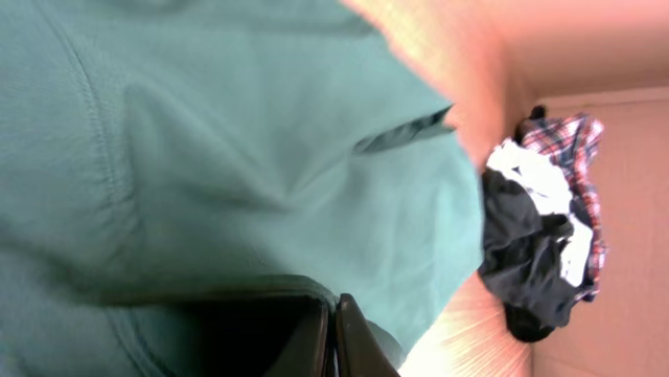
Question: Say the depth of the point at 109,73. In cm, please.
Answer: 15.5

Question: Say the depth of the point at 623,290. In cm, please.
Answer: 73.8

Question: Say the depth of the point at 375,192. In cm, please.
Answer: 29.2

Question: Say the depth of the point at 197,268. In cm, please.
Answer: 17.7

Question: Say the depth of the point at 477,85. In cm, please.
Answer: 53.0

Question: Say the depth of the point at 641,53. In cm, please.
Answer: 64.8

